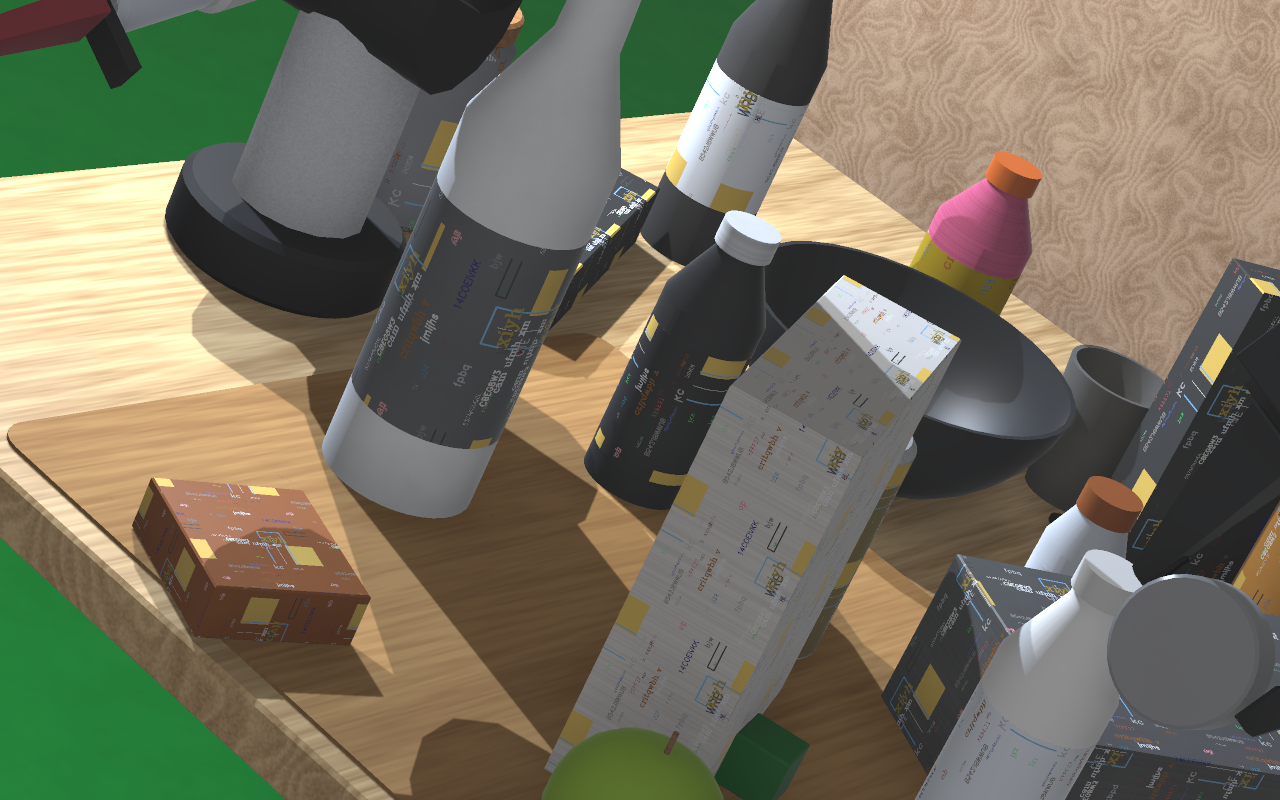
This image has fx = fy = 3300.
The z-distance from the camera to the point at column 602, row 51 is 146cm.
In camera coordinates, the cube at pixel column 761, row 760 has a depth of 144cm.
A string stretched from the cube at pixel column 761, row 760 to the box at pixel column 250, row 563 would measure 24cm.
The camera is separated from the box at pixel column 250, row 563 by 140cm.
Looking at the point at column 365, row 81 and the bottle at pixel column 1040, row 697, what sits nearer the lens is the bottle at pixel column 1040, row 697.
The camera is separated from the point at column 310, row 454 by 156cm.
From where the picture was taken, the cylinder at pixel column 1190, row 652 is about 111cm away.
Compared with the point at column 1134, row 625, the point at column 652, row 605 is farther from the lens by 24cm.
